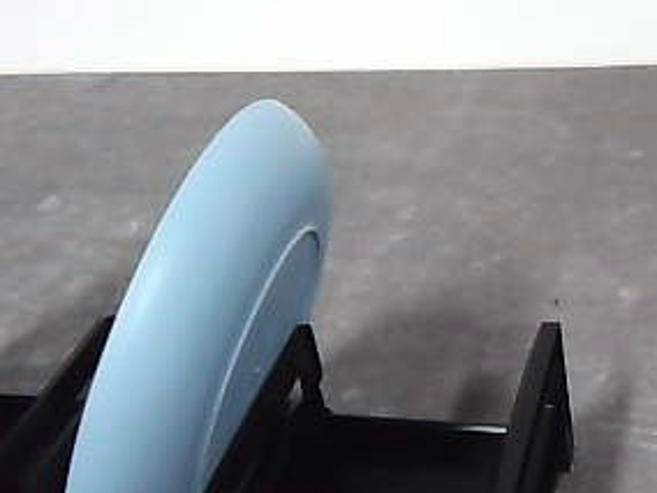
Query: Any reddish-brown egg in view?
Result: no
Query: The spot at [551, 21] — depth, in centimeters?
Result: around 78.4 cm
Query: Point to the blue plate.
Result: [193, 355]
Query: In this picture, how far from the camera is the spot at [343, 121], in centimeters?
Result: around 78.5 cm
